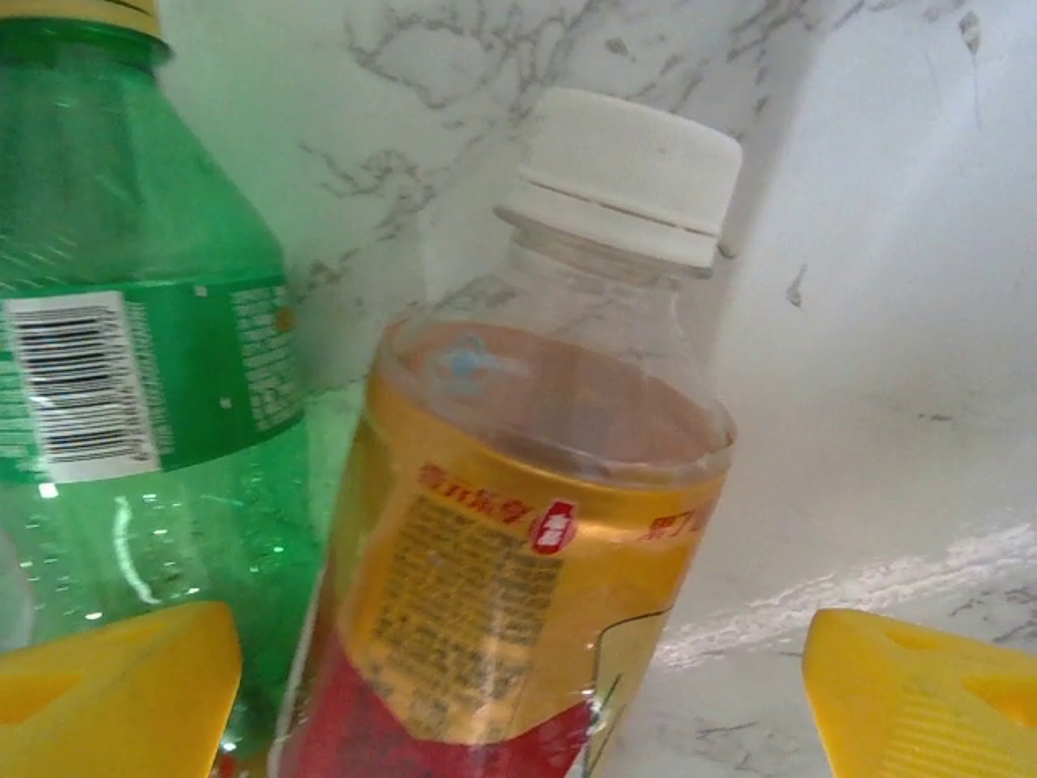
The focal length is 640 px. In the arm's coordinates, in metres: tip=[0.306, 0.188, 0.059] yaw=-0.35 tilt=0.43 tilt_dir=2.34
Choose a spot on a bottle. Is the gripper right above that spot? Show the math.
Bottle: at (545, 438)
Going straight down, the gripper lands at: (522, 640)
Offset right in the picture ≈ 0.005 m
Offset up in the picture ≈ 0.033 m
Picture right, in the arm's axes = (cos(yaw), sin(yaw)) = (cos(-0.35), sin(-0.35)) = (0.939, -0.343)
Picture up, in the arm's axes = (-sin(yaw), cos(yaw)) = (0.343, 0.939)
Move = offset right * picture right + offset up * picture up = 0.005 * (0.939, -0.343) + 0.033 * (0.343, 0.939) = (0.016, 0.029) m
New position = tip + move = (0.306, 0.188) + (0.016, 0.029) = (0.322, 0.217) m
Distance to move = sqrt(0.016^2 + 0.029^2) = 0.033 m
Lined up (within 0.02 m)? 0.033 >= 0.02, so no
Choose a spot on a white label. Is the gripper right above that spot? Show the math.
White label: at (70, 339)
Going straight down, the gripper lands at: (522, 640)
Offset right in the picture ≈ -0.075 m
Offset up in the picture ≈ 0.042 m
Picture right, in the arm's axes = (cos(yaw), sin(yaw)) = (cos(-0.35), sin(-0.35)) = (0.939, -0.343)
Picture up, in the arm's axes = (-sin(yaw), cos(yaw)) = (0.343, 0.939)
Move = offset right * picture right + offset up * picture up = -0.075 * (0.939, -0.343) + 0.042 * (0.343, 0.939) = (-0.056, 0.065) m
New position = tip + move = (0.306, 0.188) + (-0.056, 0.065) = (0.250, 0.253) m
Distance to move = sqrt((-0.056)^2 + 0.065^2) = 0.086 m
Lined up (within 0.02 m)? 0.086 >= 0.02, so no
